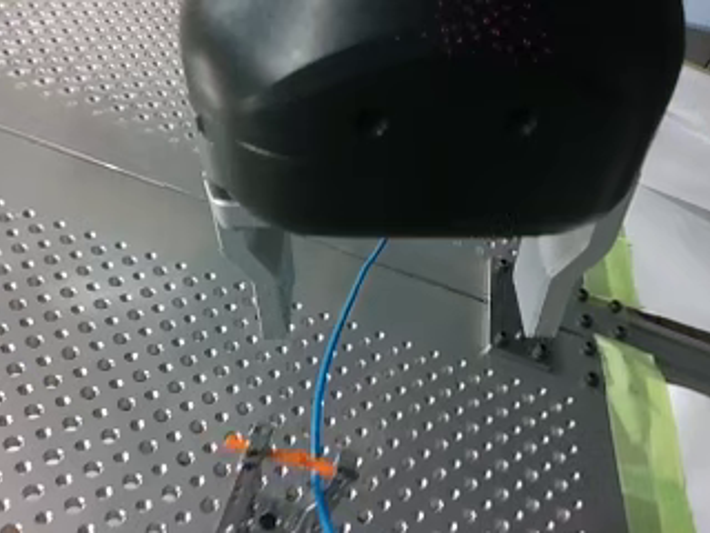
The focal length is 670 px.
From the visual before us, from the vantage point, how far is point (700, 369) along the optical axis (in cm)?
54.9

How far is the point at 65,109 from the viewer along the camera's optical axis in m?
0.52

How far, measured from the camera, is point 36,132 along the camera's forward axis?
0.49m

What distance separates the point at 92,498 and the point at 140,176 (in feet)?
0.81

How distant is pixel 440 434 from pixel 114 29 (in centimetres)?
46.2

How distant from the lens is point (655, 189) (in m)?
0.73

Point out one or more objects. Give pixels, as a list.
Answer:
- blue cable (327, 365)
- orange-tabbed fork clip (300, 458)

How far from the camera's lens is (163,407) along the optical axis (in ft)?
1.21

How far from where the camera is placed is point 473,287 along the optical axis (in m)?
0.52

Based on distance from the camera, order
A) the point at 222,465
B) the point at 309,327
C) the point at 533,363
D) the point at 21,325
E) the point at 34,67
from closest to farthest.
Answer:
the point at 222,465 < the point at 21,325 < the point at 309,327 < the point at 533,363 < the point at 34,67

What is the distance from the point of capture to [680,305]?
589 mm

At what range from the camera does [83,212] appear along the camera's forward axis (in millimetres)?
451

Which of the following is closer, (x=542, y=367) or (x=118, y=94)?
(x=542, y=367)

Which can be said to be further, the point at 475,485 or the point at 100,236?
the point at 100,236

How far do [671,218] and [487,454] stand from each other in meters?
0.41

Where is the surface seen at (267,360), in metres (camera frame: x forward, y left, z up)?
(0.416, 0.054, -0.058)

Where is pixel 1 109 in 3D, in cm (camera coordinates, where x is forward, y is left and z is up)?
(49.6, 25.7, 11.3)

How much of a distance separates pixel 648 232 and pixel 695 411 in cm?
22.3
